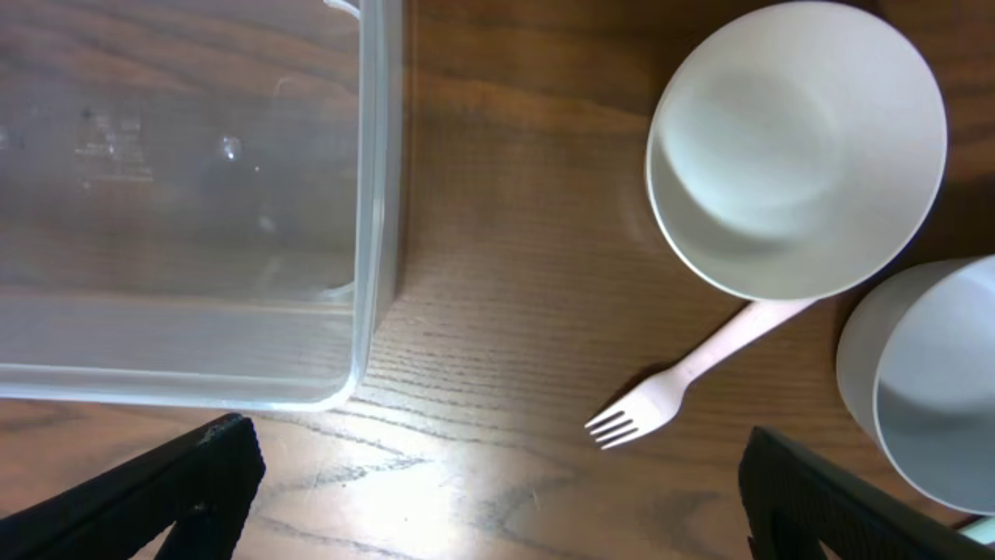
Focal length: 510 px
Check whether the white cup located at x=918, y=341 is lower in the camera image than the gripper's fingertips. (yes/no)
No.
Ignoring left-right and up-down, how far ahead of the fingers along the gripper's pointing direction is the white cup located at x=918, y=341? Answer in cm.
~15.3 cm.
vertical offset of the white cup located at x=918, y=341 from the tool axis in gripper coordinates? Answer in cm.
Down by 6.7 cm.
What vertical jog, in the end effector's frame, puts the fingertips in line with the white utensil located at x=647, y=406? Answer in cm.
Down by 9.8 cm.
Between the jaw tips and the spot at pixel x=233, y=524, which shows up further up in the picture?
The jaw tips.
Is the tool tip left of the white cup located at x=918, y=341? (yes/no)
Yes.
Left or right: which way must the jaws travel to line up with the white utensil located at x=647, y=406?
Right.
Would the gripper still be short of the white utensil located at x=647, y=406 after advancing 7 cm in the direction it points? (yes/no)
Yes.
